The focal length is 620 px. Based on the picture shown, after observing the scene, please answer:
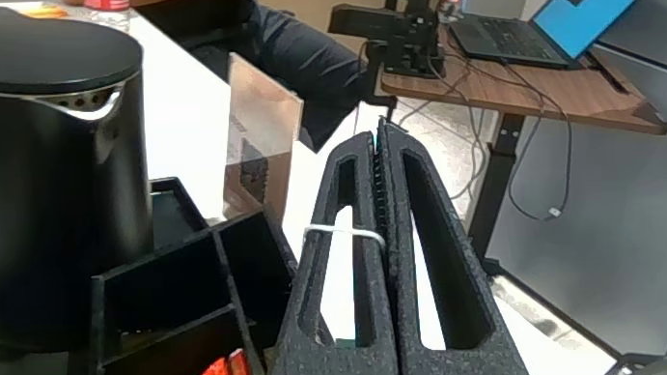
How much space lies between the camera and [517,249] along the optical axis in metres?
1.779

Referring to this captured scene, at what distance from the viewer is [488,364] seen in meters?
0.076

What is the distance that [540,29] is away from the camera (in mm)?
1375

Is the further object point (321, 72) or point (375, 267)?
point (321, 72)

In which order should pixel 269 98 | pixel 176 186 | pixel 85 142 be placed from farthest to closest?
pixel 176 186 → pixel 269 98 → pixel 85 142

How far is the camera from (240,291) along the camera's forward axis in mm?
403

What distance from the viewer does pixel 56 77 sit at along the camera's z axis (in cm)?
32.8

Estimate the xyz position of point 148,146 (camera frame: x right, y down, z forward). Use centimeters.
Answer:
(-20.0, -4.5, 66.9)

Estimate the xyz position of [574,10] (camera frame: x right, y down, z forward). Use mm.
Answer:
(513, -378, 1314)

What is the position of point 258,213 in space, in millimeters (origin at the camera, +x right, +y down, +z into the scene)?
(-47, 15, 391)

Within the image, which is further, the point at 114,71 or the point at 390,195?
the point at 114,71

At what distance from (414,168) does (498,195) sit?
1323 mm

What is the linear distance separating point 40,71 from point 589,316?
5.183 feet

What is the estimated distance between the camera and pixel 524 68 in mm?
1203

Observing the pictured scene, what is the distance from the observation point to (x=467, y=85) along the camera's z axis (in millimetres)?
1084

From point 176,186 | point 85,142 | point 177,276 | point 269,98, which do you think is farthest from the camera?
point 176,186

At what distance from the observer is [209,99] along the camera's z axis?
2.603ft

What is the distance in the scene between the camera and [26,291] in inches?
14.98

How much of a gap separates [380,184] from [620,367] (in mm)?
1510

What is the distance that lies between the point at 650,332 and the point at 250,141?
1.347 metres

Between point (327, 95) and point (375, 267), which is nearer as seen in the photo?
point (375, 267)

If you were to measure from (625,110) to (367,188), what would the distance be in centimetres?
109.5

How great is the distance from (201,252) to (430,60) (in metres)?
0.791
